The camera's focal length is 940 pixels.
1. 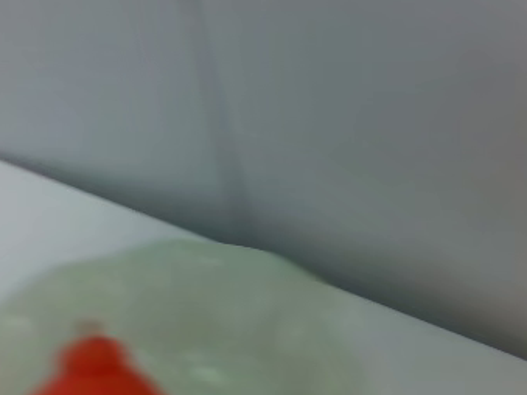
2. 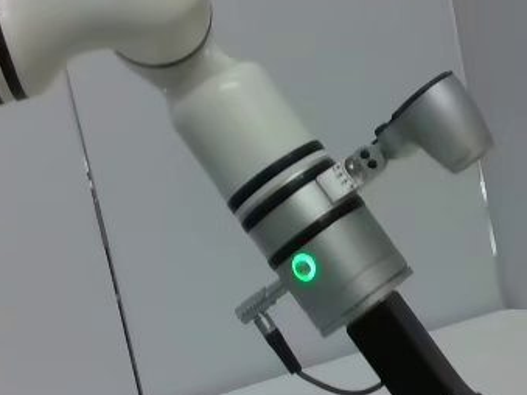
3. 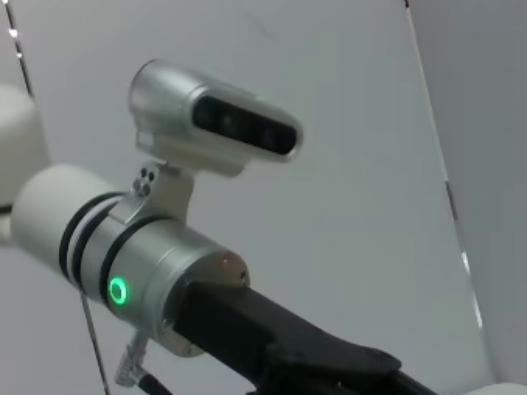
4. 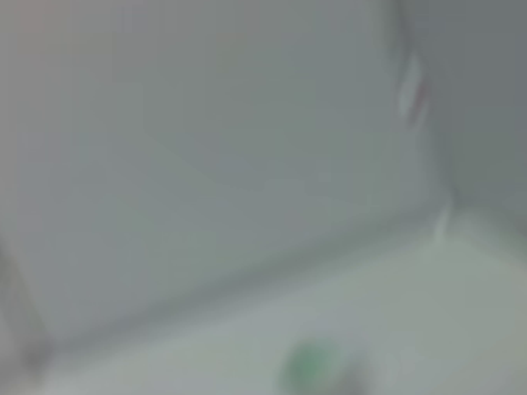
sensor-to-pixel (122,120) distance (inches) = 31.3
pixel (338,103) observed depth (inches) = 33.7
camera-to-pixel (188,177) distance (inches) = 32.7
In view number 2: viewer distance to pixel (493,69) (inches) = 37.0
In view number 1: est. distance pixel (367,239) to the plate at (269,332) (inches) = 3.5
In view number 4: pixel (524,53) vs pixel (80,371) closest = pixel (524,53)
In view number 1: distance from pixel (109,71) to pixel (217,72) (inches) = 4.4
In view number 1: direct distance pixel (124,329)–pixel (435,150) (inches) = 8.1
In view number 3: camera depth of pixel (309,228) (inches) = 38.2
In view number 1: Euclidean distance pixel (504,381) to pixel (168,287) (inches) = 7.9
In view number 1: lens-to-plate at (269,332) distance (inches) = 20.9
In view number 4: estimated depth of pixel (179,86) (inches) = 31.7
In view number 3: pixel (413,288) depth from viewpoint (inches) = 39.6
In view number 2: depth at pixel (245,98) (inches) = 18.3
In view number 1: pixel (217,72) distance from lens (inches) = 23.4
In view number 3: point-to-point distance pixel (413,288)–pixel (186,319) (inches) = 21.6
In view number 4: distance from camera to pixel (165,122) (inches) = 31.8
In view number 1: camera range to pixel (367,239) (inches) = 22.7
